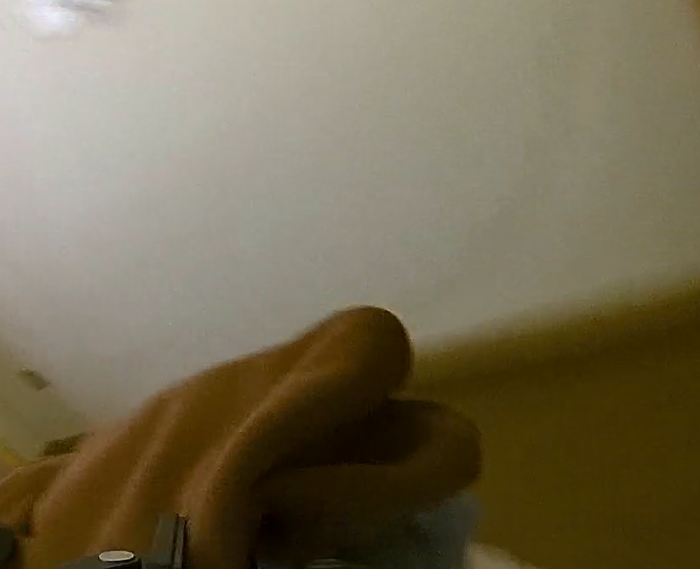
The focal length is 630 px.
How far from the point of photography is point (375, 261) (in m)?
1.253

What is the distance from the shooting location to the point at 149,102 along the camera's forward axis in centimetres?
108.3

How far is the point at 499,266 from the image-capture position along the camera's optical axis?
3.968 feet

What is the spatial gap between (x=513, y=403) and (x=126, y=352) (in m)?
0.964

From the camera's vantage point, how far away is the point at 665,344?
1.156 metres

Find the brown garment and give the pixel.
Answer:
(267, 409)

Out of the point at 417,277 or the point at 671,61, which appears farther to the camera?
the point at 417,277

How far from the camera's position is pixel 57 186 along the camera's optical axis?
4.046ft

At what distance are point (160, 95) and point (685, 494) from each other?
3.698ft

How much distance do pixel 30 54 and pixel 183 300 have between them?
64.5 centimetres

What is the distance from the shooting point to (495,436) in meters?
1.234

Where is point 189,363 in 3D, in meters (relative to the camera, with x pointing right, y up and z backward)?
(-0.403, -0.196, -1.563)

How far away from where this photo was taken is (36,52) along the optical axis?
1025 mm

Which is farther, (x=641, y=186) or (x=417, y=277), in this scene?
(x=417, y=277)

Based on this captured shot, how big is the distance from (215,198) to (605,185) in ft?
2.369

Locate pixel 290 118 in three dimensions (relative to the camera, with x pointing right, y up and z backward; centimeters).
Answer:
(-9.3, 28.6, -107.2)

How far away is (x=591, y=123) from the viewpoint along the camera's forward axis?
97.2cm

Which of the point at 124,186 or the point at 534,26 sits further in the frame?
the point at 124,186
